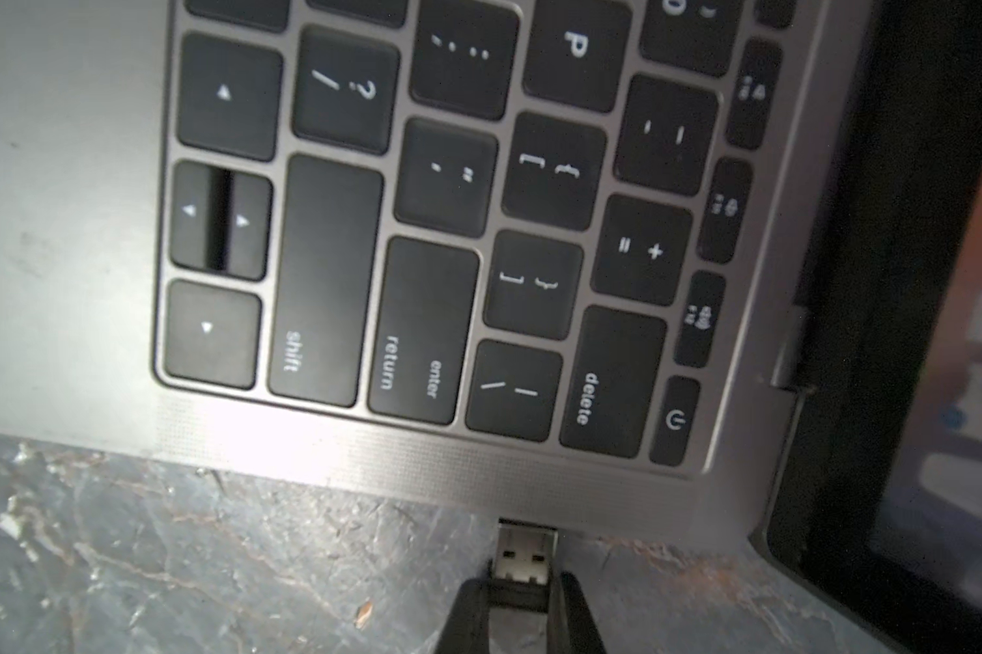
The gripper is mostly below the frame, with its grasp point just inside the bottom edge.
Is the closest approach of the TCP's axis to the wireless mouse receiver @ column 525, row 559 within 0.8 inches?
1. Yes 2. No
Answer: 1
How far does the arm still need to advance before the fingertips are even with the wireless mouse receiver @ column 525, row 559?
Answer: 0.6 centimetres
